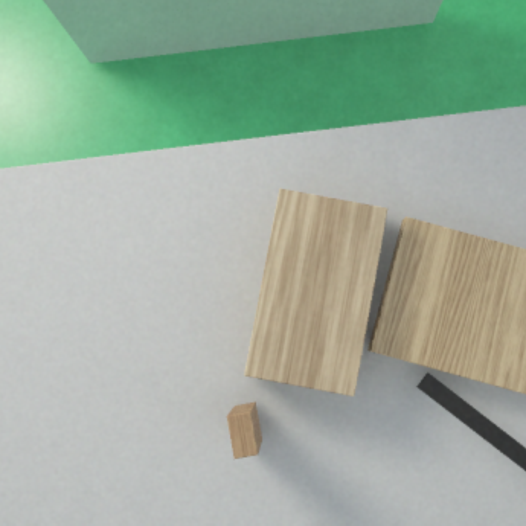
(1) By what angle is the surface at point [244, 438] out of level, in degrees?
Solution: Approximately 1°.
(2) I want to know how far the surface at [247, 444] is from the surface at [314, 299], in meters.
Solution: Approximately 0.14 m.
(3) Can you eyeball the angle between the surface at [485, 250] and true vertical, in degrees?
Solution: Approximately 90°.
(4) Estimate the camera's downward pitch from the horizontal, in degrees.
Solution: Approximately 85°.
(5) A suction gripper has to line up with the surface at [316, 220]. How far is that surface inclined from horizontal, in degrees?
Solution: Approximately 0°.
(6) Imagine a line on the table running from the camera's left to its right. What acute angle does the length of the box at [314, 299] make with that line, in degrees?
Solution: Approximately 79°.
